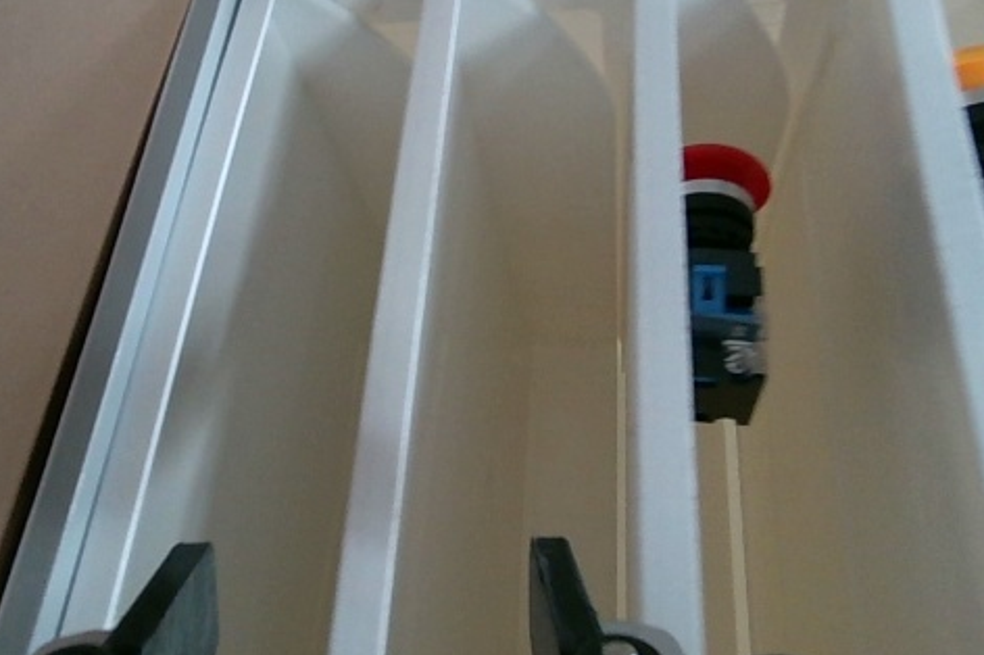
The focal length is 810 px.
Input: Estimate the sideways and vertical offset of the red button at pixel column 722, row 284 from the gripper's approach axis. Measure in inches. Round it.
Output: Move 4 in right and 2 in up.
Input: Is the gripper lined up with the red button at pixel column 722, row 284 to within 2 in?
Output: Nope
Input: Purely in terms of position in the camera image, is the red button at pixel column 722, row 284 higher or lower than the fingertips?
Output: In the camera image, the red button at pixel column 722, row 284 appears higher than the fingertips.
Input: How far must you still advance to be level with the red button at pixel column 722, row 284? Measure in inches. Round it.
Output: 2 in from the fingertips.
